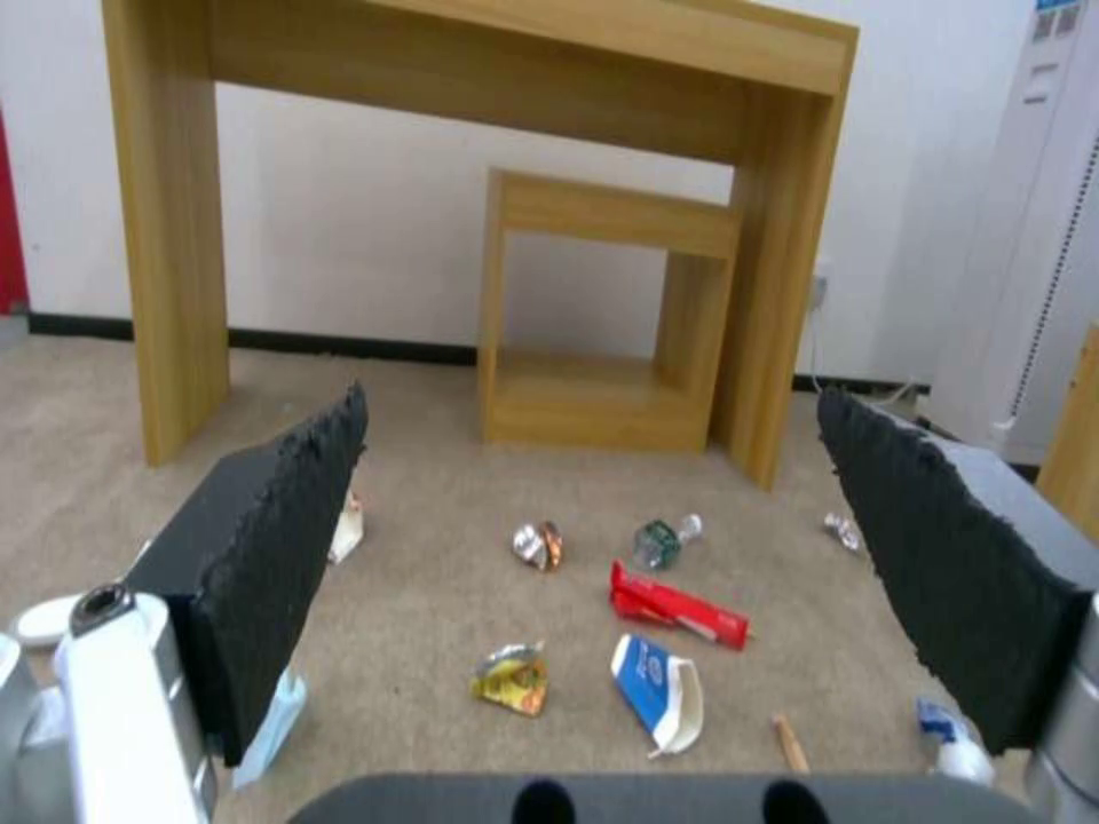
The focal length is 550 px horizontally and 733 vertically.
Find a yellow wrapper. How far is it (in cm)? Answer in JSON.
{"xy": [511, 678], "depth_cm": 70.2}
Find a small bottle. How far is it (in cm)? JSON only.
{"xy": [662, 540], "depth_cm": 97.8}
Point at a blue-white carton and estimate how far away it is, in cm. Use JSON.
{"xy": [662, 691], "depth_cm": 69.7}
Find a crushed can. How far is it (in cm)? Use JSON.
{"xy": [539, 544], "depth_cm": 93.8}
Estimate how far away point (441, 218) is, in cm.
161.8
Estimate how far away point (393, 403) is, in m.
1.413
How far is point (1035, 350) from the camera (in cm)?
141.9
